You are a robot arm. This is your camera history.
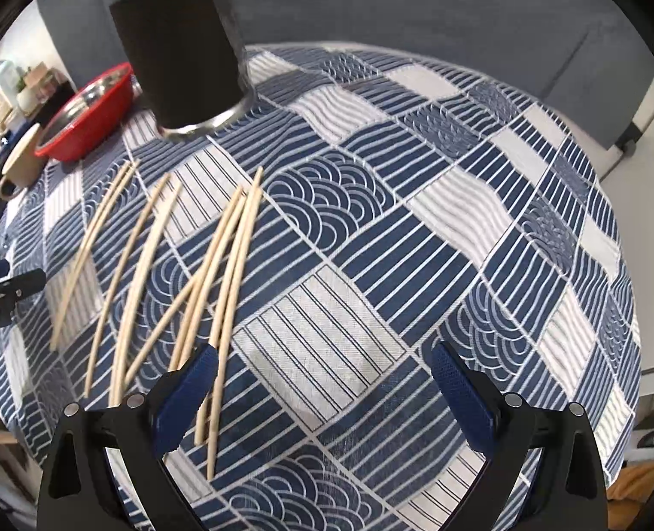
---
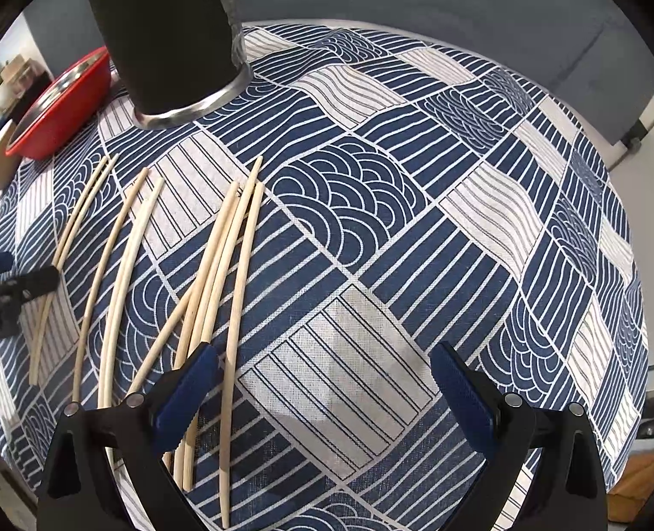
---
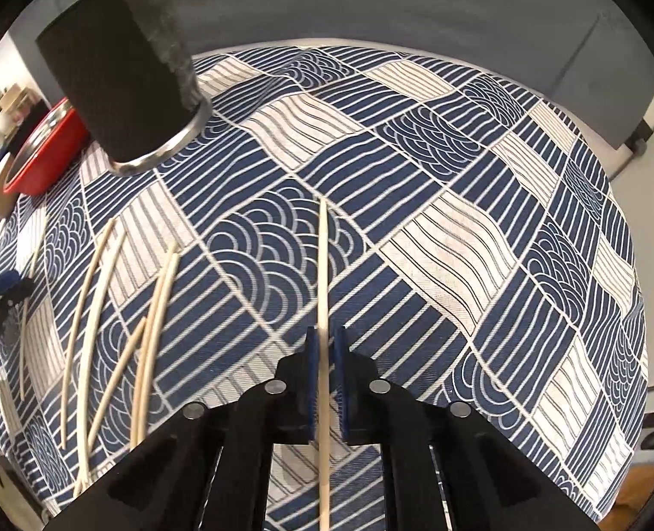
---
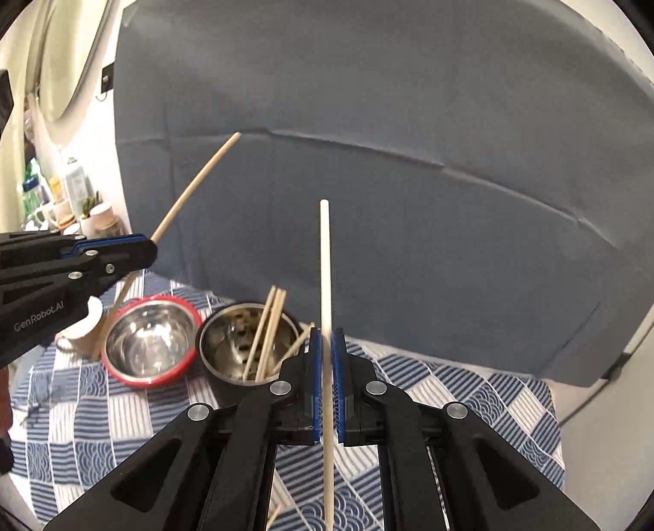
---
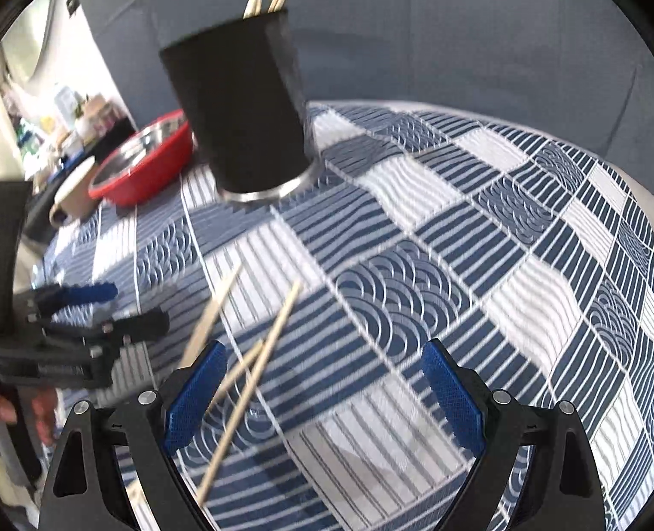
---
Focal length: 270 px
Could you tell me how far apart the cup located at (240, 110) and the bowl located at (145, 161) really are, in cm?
14.5 cm
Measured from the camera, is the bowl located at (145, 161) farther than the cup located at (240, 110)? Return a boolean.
true
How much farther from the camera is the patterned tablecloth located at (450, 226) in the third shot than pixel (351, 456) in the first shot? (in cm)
3.6 cm
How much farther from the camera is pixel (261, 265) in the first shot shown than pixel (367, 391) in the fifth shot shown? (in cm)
2.5 cm
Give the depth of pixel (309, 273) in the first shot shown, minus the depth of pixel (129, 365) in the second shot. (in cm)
5.4 cm
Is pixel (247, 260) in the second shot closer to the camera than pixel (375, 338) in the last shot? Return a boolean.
true
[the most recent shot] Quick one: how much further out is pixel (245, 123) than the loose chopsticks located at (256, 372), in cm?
2.2 cm
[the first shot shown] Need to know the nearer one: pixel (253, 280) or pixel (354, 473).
pixel (354, 473)
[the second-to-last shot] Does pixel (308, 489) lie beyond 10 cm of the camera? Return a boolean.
true
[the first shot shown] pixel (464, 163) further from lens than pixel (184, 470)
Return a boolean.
true
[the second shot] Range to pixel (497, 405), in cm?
6.1 cm
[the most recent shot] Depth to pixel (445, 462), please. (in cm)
10.4 cm
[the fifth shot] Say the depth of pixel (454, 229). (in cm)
19.0 cm
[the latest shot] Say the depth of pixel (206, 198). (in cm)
25.3 cm
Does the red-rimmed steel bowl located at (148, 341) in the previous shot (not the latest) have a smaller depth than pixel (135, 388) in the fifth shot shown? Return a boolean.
false
